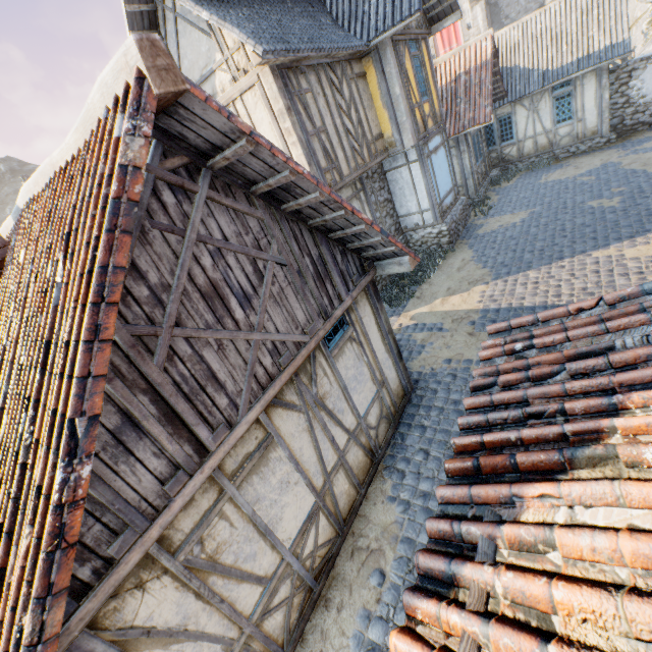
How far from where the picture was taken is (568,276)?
8328mm

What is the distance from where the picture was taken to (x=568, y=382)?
197cm

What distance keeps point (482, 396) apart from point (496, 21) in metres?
57.3

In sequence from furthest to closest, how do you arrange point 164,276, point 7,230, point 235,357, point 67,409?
point 7,230 → point 235,357 → point 164,276 → point 67,409

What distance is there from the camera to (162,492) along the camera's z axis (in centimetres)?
274

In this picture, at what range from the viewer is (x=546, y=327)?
8.36ft

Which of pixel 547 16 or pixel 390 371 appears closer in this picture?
pixel 390 371

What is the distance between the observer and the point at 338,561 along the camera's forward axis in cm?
484

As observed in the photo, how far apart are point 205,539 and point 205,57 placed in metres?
9.94

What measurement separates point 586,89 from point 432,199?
34.5 feet

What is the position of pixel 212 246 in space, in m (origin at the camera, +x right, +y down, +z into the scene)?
(-1.11, -0.78, 3.17)

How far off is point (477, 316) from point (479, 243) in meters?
4.84

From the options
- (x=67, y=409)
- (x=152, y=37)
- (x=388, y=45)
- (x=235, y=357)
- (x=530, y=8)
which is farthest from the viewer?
(x=530, y=8)

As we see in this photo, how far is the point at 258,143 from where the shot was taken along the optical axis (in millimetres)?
2803

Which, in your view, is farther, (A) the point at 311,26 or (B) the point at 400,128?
(B) the point at 400,128

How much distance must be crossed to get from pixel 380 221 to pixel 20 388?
36.8 ft

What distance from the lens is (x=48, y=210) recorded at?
3314 millimetres

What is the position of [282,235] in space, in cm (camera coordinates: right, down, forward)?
(-52, -108, 391)

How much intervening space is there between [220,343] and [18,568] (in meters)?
1.95

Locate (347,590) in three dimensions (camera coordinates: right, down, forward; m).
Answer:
(0.30, 3.64, 4.49)

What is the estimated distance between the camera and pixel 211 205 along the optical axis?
318cm

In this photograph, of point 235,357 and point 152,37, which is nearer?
point 152,37

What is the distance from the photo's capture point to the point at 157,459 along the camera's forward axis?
271 cm
